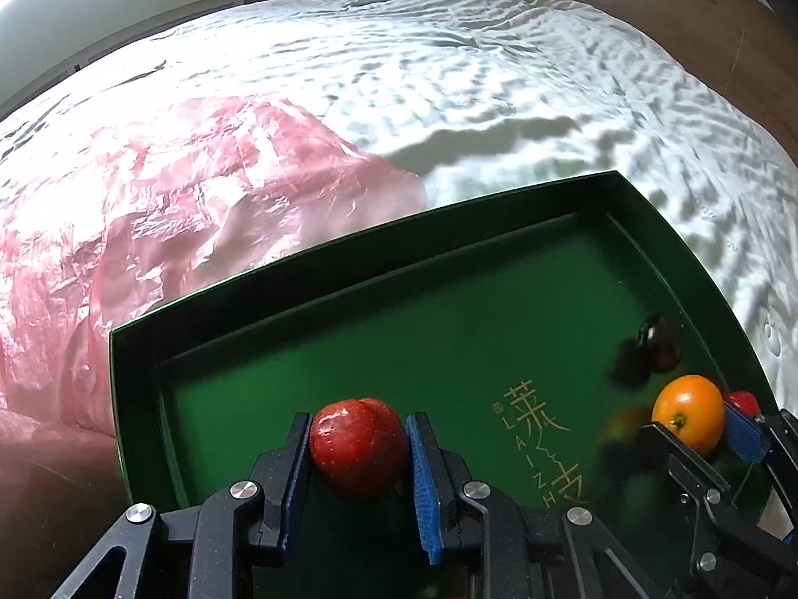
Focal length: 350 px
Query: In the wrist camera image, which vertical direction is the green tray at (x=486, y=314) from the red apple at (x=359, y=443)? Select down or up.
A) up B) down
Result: A) up
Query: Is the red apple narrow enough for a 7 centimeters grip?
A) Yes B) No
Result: A) Yes
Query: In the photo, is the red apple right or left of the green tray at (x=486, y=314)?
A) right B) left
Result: B) left
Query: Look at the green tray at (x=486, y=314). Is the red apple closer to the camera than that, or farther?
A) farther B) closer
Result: B) closer
